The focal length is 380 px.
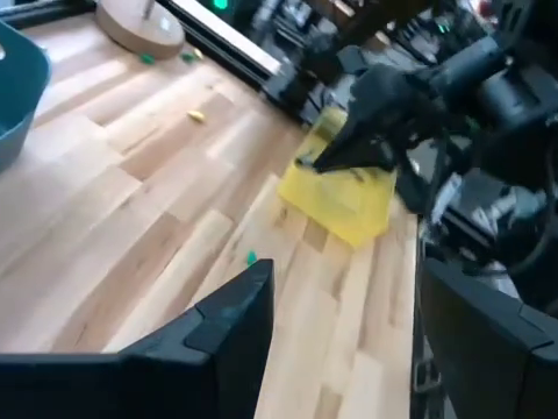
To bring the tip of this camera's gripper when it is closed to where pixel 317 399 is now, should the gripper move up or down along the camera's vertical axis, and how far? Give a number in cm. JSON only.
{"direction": "down", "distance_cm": 20.0}

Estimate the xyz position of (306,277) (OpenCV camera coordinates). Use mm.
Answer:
(40, 98, 540)

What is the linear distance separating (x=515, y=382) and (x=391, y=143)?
0.328m

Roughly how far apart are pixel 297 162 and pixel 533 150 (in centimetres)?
44.3

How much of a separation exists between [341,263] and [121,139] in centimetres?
36.6

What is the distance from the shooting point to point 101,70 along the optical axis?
0.605 metres

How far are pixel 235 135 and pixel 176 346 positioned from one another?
0.629 meters

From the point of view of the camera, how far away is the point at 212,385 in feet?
0.195

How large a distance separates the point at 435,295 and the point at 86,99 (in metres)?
0.581

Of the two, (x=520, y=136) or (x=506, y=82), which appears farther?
(x=506, y=82)

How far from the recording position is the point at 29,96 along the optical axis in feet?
1.355

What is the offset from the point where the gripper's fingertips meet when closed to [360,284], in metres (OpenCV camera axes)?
(0.109, 0.098, 0.476)

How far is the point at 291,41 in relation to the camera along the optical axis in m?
2.689

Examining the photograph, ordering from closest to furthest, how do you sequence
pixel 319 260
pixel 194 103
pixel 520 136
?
pixel 520 136
pixel 319 260
pixel 194 103

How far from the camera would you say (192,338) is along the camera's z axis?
64 millimetres

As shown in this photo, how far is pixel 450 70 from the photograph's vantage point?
324 millimetres

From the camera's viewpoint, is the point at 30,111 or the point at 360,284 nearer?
the point at 30,111

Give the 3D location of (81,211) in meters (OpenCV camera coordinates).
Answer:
(-0.219, 0.002, 0.443)

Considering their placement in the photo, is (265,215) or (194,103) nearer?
(265,215)

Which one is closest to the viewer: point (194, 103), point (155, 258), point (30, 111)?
point (30, 111)

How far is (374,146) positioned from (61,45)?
1.665ft

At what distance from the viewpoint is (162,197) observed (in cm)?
50.8

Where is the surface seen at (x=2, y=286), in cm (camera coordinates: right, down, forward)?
(-24.6, 7.0, 36.0)

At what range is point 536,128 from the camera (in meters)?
0.264

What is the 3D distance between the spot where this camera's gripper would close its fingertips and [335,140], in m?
0.311

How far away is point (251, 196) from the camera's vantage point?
1.942 feet

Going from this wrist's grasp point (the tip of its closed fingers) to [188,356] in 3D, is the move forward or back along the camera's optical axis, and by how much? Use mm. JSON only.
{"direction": "back", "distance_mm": 50}
